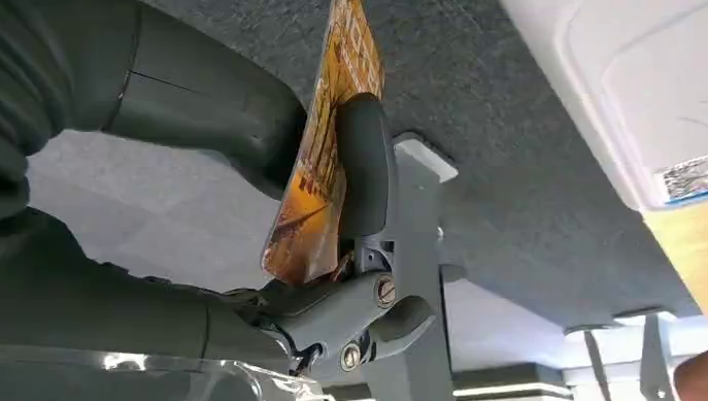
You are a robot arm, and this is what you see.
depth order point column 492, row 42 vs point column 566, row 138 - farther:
Point column 566, row 138.
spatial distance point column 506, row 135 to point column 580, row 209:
0.7 m.
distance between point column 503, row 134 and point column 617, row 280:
1.7 m.
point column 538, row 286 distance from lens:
2.6 m.
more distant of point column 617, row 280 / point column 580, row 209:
Point column 617, row 280.
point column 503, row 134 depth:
1.4 m.
